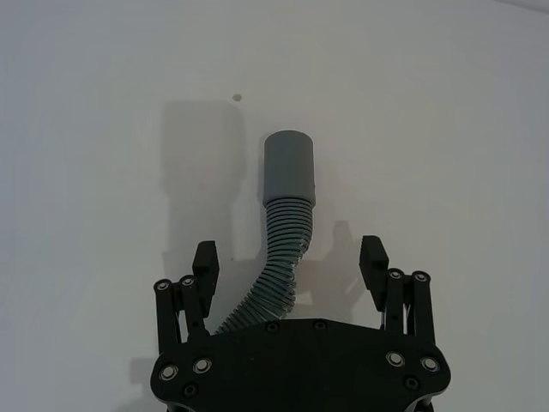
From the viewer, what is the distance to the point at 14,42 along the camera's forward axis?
0.208m

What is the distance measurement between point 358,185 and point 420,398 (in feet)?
0.416

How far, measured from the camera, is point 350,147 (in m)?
0.208

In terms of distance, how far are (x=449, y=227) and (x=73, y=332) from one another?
21.4 cm

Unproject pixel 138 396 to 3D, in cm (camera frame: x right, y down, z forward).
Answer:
(-6.7, 9.2, 16.2)

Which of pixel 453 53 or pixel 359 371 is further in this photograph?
pixel 453 53

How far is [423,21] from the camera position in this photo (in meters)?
0.239

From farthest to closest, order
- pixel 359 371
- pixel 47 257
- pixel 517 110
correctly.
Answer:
1. pixel 517 110
2. pixel 47 257
3. pixel 359 371

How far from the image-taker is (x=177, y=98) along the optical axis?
0.207 metres

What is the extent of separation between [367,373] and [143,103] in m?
0.188

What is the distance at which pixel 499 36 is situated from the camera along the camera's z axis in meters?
0.242

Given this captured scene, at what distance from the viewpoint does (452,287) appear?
0.626ft

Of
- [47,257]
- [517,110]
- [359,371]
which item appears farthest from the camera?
[517,110]

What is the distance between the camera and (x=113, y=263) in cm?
17.8

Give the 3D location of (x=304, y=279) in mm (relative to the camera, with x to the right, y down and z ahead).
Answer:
(15, 40, 186)

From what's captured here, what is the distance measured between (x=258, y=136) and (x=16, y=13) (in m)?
0.175

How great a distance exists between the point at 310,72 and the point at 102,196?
0.485ft

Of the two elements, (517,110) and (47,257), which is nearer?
(47,257)

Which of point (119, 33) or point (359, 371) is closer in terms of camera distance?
point (359, 371)

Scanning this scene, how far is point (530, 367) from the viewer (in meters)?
0.182

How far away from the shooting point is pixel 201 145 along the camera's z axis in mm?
200

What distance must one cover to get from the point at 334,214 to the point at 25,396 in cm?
17.9

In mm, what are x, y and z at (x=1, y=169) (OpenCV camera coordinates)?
(-154, -20, 186)
